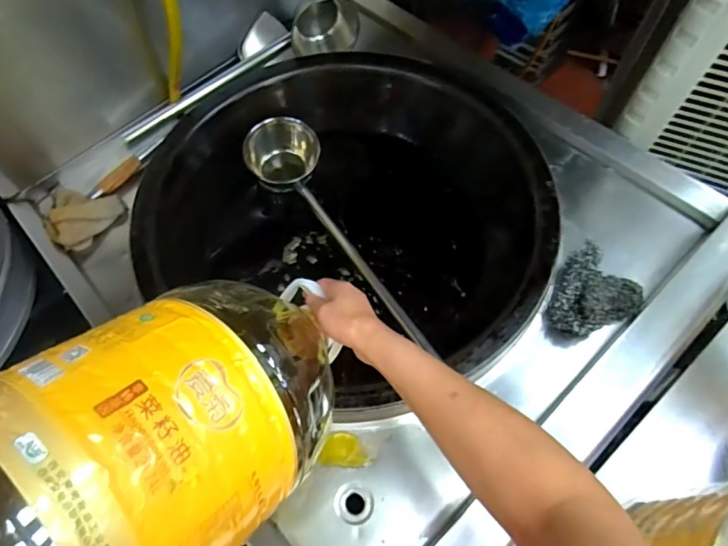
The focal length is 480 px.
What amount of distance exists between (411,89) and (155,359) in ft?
2.147

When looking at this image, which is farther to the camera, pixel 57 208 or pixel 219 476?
pixel 57 208

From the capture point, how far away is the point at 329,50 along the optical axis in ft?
3.452

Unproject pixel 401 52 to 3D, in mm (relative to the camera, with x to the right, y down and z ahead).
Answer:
(82, -497, 1100)

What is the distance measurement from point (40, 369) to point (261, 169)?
2.500ft

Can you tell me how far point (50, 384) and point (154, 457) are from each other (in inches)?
4.04

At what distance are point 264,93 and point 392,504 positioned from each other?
0.804 meters

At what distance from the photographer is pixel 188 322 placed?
45.8 centimetres

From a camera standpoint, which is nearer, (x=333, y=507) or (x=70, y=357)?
(x=70, y=357)

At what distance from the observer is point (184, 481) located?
37.6 centimetres

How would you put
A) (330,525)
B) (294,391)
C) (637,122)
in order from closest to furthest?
(294,391)
(330,525)
(637,122)

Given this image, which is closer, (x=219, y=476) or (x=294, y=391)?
(x=219, y=476)

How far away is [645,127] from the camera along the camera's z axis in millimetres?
947

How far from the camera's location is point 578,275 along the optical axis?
806 mm

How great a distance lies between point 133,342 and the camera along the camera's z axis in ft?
1.389

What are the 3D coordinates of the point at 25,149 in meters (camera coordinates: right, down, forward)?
(-0.640, -0.233, 0.872)

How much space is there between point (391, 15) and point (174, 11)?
0.588 metres

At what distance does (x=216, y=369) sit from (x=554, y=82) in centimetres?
231.5

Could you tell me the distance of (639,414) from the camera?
73.0 cm

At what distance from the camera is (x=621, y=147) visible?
0.918 meters

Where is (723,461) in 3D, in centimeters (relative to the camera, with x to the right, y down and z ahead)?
(50.2, 26.4, 71.7)

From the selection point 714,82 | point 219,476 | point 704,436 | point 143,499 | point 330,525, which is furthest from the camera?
point 714,82

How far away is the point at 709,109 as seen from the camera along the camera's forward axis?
0.883 meters
